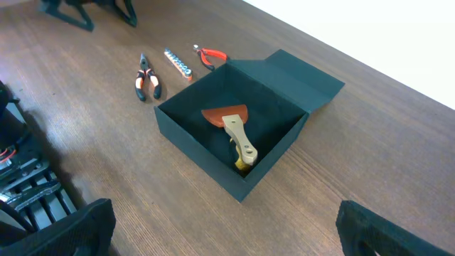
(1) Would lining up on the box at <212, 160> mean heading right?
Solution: nope
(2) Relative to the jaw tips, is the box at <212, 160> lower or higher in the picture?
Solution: higher
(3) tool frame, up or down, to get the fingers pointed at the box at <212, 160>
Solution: down
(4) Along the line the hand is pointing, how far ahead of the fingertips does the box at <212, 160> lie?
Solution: about 22.2 cm
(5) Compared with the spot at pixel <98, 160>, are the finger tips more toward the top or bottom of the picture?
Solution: bottom
